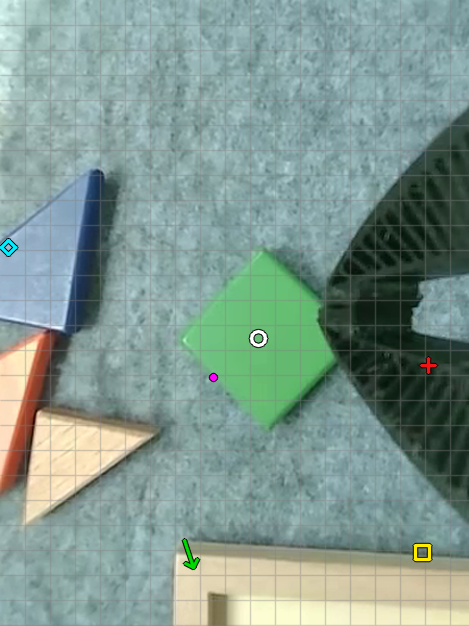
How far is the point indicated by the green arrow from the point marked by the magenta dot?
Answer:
5.1 centimeters
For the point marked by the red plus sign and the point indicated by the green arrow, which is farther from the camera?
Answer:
the point indicated by the green arrow
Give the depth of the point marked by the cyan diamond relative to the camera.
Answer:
16.8 centimeters
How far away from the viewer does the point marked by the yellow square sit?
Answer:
16.4 centimeters
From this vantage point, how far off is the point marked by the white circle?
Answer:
15.8 centimeters
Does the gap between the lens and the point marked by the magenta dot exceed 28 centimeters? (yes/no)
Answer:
no
